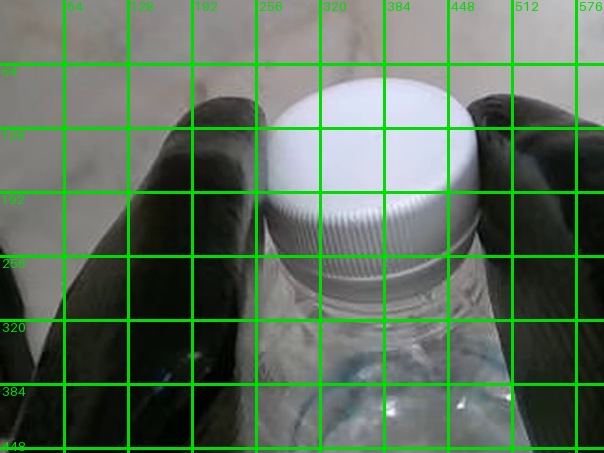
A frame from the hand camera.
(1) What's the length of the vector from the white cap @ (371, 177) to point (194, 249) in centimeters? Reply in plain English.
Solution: The distance from the white cap @ (371, 177) to point (194, 249) is 2.9 centimeters.
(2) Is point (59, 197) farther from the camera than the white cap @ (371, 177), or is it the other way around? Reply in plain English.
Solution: For point (59, 197) versus the white cap @ (371, 177), the deeper object is point (59, 197).
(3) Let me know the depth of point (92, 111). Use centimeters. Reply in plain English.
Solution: Point (92, 111) lies at roughly 67.1 centimeters from the camera.
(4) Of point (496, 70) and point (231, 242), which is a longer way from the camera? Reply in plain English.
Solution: Of point (496, 70) and point (231, 242), the one sitting further away is point (496, 70).
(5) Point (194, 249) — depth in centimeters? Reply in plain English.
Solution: Seen from the camera, point (194, 249) lies at a depth of 6.3 centimeters.
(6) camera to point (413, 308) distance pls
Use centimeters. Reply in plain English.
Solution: The image puts point (413, 308) at a depth of 9.7 centimeters.
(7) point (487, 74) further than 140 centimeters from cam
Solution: No
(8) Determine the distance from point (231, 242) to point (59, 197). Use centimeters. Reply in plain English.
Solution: The distance separating point (231, 242) and point (59, 197) is roughly 64.8 centimeters.
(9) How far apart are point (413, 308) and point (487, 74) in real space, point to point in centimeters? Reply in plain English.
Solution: Point (413, 308) and point (487, 74) are 59.1 centimeters apart.
